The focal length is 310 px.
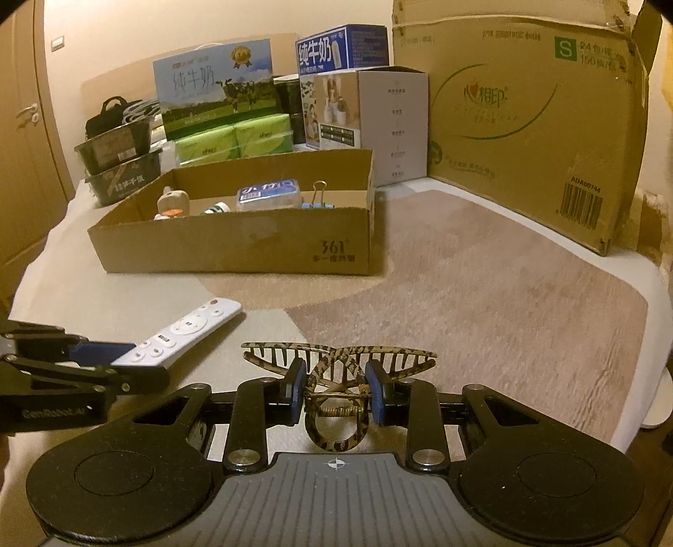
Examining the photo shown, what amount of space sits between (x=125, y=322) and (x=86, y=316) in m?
0.070

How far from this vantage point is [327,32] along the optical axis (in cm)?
44.3

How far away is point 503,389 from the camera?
17.2cm

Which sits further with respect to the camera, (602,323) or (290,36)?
(290,36)

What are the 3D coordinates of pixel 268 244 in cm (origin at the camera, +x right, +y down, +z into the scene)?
(-5.9, -4.0, 26.7)

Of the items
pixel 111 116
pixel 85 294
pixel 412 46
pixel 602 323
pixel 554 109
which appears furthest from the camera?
pixel 111 116

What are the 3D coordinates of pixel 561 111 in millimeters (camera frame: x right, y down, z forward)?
(256, -204, 245)

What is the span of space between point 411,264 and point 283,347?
176 millimetres

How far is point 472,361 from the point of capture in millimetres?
193

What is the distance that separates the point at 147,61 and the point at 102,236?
62.34 inches

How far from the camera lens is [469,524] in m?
0.038

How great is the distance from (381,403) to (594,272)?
0.312m

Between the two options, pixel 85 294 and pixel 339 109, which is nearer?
pixel 85 294

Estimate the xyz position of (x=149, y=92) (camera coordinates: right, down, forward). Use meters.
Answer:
(-0.974, -1.038, 1.185)

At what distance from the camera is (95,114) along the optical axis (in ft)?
3.523

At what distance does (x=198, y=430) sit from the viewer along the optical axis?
2.81 inches

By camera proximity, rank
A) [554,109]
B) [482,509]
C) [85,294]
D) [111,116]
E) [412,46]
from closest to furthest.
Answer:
[482,509] < [554,109] < [85,294] < [412,46] < [111,116]

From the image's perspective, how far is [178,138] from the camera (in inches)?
22.33

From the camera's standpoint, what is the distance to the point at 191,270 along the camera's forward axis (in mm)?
299

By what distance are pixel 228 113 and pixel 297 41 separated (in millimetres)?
230

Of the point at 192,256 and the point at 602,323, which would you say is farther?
the point at 192,256

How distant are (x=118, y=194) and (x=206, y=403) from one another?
27.96 inches

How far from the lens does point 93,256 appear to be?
0.366m
